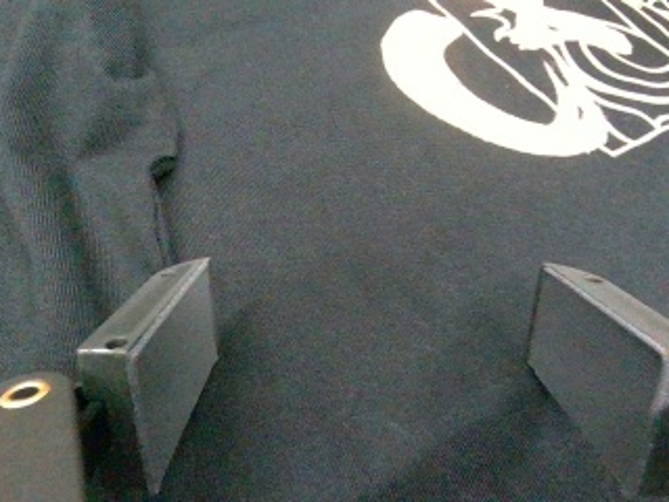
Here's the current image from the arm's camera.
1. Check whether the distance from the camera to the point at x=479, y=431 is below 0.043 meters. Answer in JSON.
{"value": false}
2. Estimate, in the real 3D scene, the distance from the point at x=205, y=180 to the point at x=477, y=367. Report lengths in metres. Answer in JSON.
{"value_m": 0.085}
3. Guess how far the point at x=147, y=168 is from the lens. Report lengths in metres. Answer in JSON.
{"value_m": 0.123}
